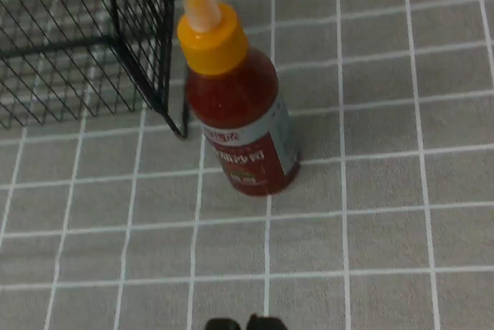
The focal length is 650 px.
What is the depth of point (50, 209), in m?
0.469
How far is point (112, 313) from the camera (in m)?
0.422
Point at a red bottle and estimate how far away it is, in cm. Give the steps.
Position in the image: (242, 115)
Opposite edges: (189, 106), (271, 61)
Apparent size = sqrt((271 - 189)**2 + (106 - 61)**2) = 94 px
Real size ~ 5.0 cm
Distance = focal length * real size / apparent size = 650 * 5.0 / 94 = 34.6 cm
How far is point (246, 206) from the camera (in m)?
0.427
